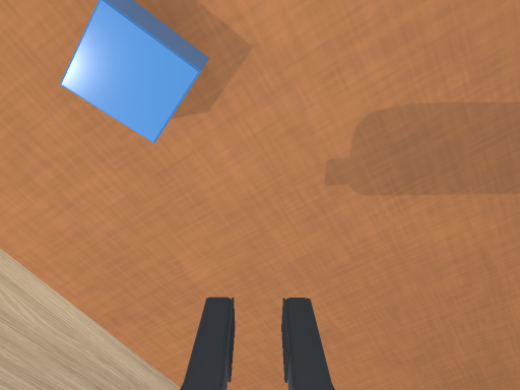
<question>how far left-right is the block relative to the hand
Answer in centimeters.</question>
<answer>4.8 cm to the left</answer>
<question>how far left-right is point column 464, row 138 relative to the hand
Answer in centimeters.</question>
<answer>11.5 cm to the right</answer>
<question>how far left-right is point column 375, row 386 relative to the hand
Answer in centimeters.</question>
<answer>10.5 cm to the right</answer>
<question>how far left-right is point column 212, row 243 relative to the hand
Answer in centimeters.</question>
<answer>3.0 cm to the left</answer>
<question>In the gripper's frame, what's the up/down move from the current aim to the block? Answer in centimeters.</question>
<answer>7.2 cm up</answer>
